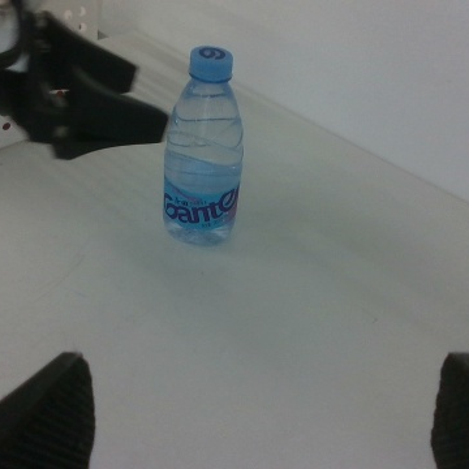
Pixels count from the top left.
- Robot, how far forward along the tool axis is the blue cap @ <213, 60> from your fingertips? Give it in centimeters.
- 32.9 centimeters from the fingertips.
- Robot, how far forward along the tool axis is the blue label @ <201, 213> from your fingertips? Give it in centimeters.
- 36.7 centimeters from the fingertips.
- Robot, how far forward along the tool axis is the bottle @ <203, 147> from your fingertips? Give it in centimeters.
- 34.9 centimeters from the fingertips.
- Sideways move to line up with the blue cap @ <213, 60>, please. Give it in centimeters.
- Roughly 2.5 centimeters left for the blue cap @ <213, 60>.
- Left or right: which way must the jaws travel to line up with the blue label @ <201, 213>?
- Left, I think.
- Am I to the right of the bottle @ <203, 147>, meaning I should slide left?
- Yes
